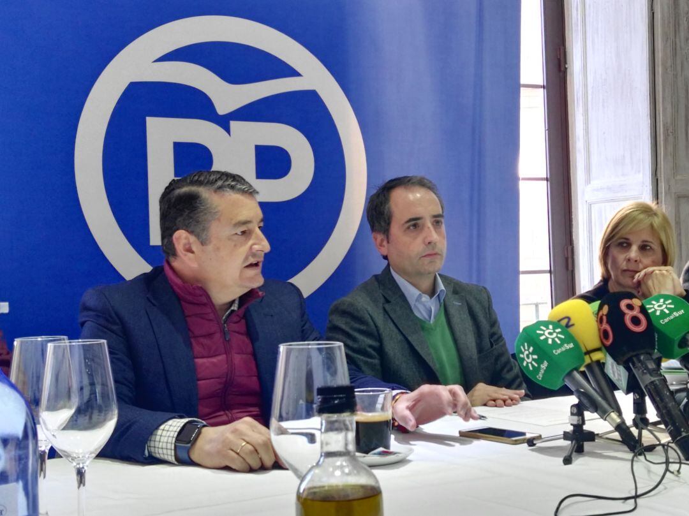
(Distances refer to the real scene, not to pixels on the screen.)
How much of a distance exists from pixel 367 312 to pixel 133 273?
76 cm

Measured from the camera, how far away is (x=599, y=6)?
408 cm

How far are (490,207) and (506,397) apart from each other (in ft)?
4.34

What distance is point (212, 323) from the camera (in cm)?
201

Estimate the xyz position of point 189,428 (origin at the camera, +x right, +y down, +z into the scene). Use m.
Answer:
(-0.27, 0.30, 1.39)

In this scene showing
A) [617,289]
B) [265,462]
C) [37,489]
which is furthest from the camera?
[617,289]

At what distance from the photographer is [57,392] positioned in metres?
0.99

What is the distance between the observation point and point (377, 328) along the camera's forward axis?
95.3 inches

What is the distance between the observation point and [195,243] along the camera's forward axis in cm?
210

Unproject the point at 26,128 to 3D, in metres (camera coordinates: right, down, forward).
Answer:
(-0.95, -0.39, 2.37)

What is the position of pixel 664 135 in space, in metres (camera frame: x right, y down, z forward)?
(1.56, -0.60, 3.88)

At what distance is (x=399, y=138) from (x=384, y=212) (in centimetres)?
45

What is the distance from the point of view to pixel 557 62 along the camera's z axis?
424cm

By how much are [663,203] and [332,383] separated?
3.37 meters

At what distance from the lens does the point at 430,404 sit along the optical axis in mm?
1536

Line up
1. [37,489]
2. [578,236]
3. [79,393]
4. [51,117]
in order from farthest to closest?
[578,236]
[51,117]
[79,393]
[37,489]

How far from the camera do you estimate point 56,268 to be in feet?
7.89

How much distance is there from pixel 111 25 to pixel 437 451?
1771 mm

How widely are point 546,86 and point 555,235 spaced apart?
79 cm

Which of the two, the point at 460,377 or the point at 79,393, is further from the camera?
the point at 460,377

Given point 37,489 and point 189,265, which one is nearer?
point 37,489

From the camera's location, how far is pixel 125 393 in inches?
71.0

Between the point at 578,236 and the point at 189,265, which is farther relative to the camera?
the point at 578,236
